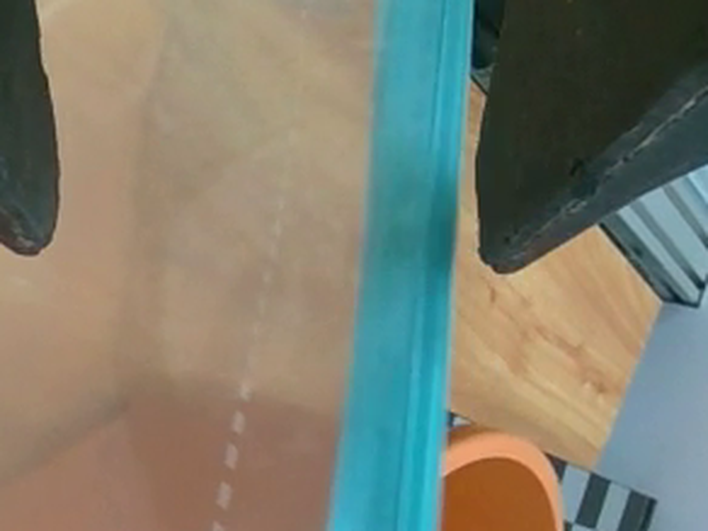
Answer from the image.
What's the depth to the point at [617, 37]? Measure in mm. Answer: 101mm.
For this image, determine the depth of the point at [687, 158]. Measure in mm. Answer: 111mm.
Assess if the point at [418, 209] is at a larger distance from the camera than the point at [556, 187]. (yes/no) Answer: Yes.
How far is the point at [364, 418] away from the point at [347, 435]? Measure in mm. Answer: 4mm.
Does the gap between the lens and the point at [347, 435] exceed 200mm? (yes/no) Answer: No.
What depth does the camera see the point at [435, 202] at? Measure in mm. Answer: 164mm.
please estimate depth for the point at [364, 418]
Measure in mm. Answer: 152mm.
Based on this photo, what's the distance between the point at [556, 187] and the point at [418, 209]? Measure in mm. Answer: 45mm.
